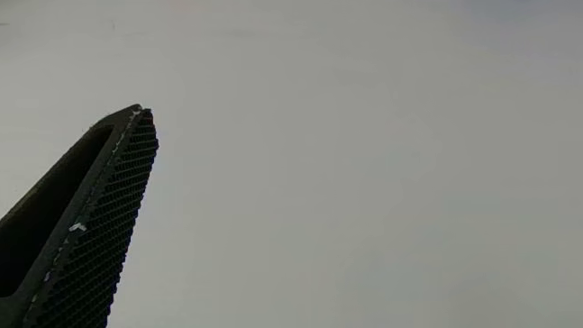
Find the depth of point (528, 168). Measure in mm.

310

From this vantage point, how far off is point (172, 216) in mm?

299

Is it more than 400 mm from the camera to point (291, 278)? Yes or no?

no

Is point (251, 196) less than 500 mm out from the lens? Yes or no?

yes

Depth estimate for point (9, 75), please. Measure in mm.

408

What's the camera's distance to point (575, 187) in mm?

297

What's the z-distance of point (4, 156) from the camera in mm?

342

